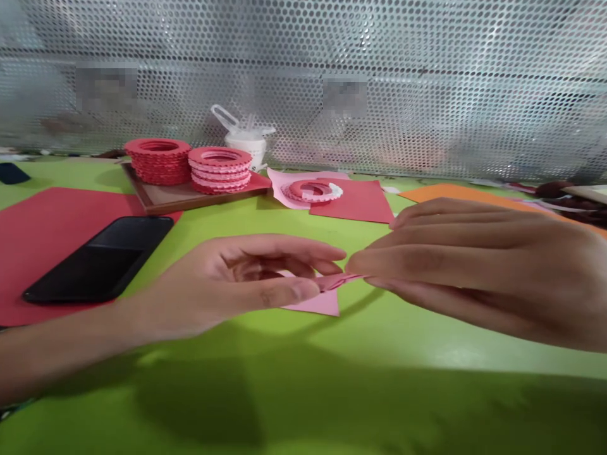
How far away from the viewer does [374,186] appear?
0.494 metres

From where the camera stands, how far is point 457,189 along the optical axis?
1.840 ft

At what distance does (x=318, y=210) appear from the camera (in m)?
0.374

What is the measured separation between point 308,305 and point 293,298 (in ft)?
0.393

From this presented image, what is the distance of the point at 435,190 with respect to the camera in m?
0.531

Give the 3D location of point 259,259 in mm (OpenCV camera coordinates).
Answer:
(-30, 29, 135)

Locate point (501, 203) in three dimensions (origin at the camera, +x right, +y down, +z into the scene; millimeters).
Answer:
(434, -71, 496)

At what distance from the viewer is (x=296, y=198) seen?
1.289 feet

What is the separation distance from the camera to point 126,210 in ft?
1.002

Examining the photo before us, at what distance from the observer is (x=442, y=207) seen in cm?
11.7

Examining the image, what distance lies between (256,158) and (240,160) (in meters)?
0.154

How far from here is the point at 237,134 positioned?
42.6cm

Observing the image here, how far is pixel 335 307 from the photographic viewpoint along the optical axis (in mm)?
199

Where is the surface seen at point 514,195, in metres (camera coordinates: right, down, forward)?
(0.526, -0.106, 0.568)
